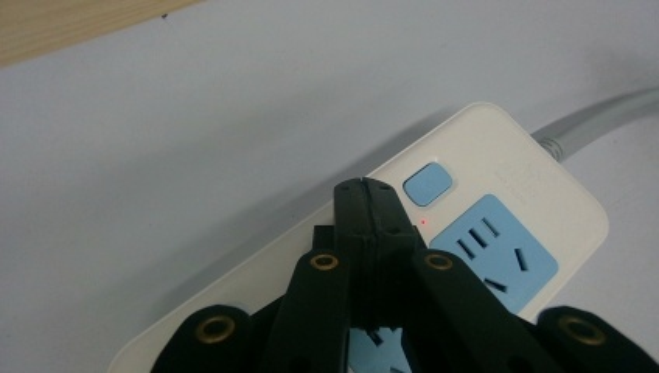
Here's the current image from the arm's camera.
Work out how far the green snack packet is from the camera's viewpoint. No green snack packet in view.
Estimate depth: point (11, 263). 0.127m.
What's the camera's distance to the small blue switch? 0.121m.
